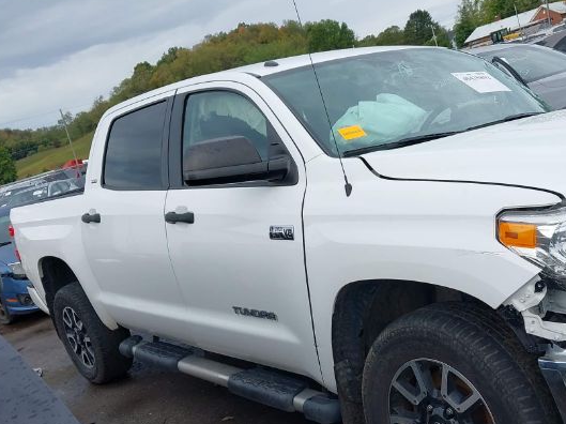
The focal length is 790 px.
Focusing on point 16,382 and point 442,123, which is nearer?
point 16,382

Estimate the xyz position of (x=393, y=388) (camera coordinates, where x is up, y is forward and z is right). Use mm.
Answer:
(-686, 3033, 429)

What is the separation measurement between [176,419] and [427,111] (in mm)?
2684

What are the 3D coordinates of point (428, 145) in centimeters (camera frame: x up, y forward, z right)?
(28, 328, 61)

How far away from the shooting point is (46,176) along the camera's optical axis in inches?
1078

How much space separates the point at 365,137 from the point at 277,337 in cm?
102

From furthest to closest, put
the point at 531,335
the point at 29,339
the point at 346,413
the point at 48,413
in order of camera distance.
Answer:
the point at 29,339, the point at 346,413, the point at 531,335, the point at 48,413

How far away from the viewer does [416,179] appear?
2.95 metres

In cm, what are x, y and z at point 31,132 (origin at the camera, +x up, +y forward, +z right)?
(737, 7460, -2319)

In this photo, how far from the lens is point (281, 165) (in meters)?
3.45

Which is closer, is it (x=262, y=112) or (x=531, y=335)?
(x=531, y=335)

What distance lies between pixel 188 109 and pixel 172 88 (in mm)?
289

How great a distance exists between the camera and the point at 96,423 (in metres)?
5.42

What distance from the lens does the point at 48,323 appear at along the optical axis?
983 cm

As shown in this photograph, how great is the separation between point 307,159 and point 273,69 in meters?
0.81

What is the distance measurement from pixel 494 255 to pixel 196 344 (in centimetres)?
226

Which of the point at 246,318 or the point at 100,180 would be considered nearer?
the point at 246,318

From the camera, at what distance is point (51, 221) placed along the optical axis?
5.72m

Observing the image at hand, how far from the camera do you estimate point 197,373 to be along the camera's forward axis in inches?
174

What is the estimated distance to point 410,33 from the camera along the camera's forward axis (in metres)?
5.16

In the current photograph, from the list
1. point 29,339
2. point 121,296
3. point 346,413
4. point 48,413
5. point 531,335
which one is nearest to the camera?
point 48,413

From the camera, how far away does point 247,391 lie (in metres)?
3.90

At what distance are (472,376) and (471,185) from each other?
67 cm
